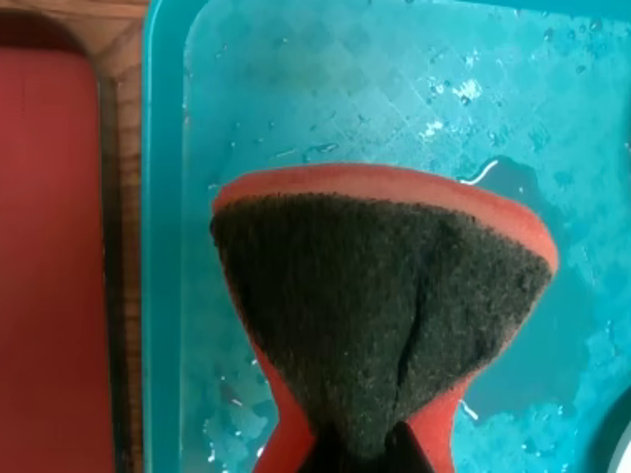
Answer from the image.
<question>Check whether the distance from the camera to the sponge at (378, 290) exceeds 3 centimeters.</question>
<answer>Yes</answer>
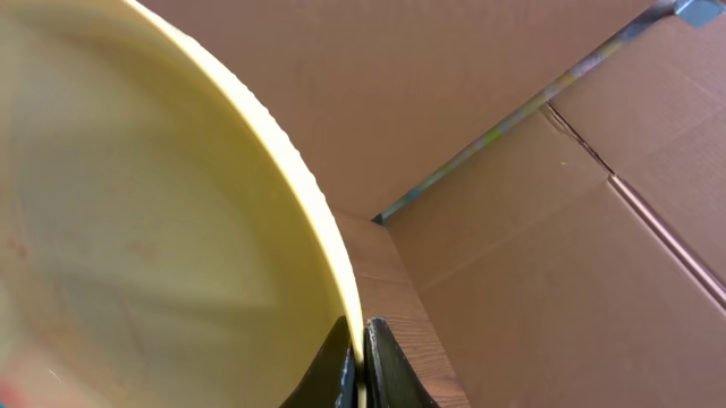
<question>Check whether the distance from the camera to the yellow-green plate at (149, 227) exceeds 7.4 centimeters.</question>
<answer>Yes</answer>
